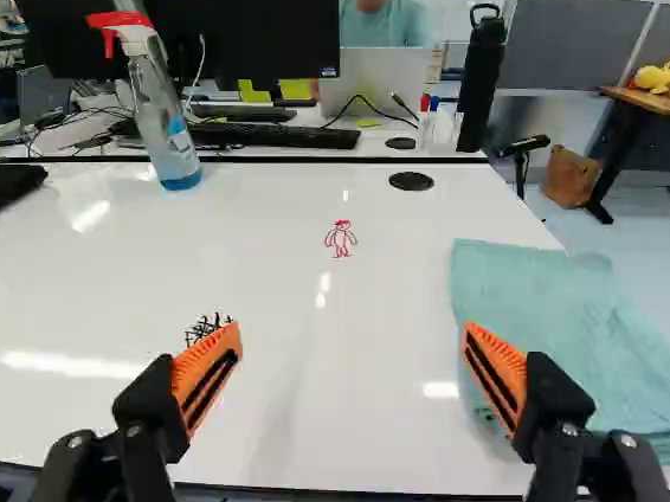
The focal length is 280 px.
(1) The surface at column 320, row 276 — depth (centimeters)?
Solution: 30.4 cm
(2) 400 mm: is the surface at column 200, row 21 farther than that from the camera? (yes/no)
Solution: Yes
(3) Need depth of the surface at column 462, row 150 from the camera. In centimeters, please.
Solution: 57.7 cm
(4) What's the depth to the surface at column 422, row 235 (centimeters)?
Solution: 35.8 cm
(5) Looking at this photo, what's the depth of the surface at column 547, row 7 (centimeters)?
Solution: 132.4 cm
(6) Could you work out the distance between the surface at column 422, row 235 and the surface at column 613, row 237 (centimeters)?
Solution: 191.6 cm
